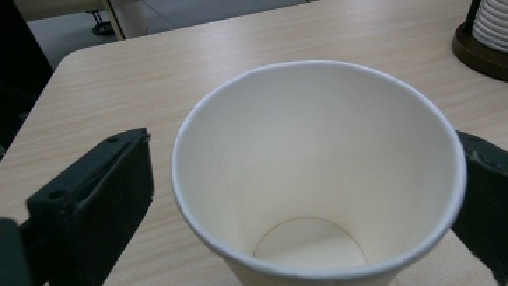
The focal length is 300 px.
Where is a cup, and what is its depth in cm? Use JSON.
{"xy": [319, 167], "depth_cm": 13.1}
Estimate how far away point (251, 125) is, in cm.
11.6
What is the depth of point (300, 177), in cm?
12.4
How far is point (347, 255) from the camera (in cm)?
14.1
